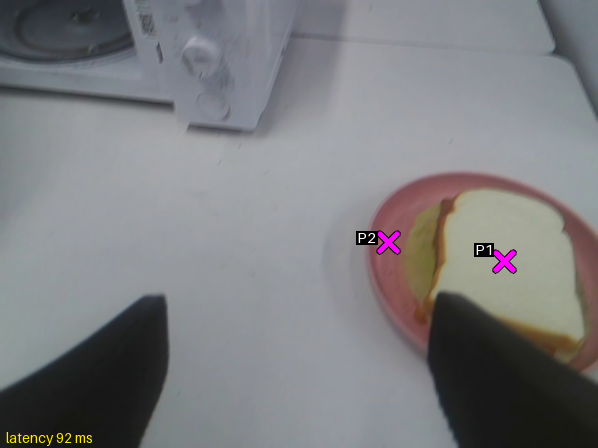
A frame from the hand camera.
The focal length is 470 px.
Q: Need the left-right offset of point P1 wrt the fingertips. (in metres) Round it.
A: To be in line with point P1, the fingertips should slide 0.16 m right.
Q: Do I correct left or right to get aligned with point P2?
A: The side of the gripper that point P2 is on is the right.
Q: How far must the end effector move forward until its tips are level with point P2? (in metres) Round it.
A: Counting only the direction the gripper points, point P2 is ahead of the jaw tips by 0.28 m.
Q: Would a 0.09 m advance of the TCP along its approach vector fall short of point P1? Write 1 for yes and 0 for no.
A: 1
